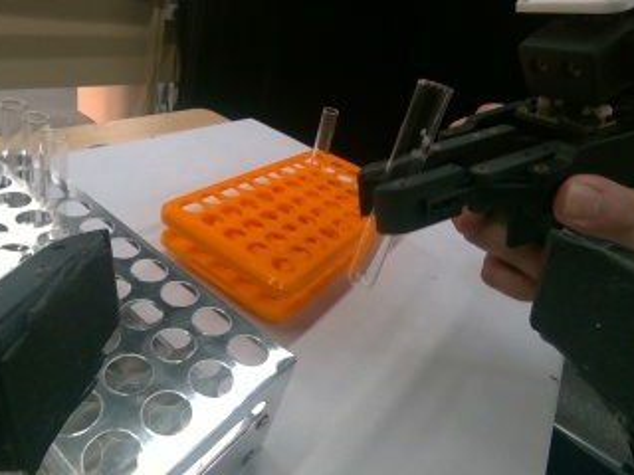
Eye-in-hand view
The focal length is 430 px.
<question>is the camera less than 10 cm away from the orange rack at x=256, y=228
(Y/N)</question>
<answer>N</answer>
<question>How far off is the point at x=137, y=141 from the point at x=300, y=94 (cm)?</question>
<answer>93.2 cm</answer>
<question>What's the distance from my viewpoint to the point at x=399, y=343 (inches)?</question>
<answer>13.4 in</answer>
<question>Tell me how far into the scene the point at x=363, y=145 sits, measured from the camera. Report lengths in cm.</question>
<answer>127.4 cm</answer>
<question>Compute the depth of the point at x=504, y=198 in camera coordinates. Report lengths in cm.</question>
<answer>19.0 cm</answer>
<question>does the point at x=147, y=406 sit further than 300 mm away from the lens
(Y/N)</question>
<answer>N</answer>
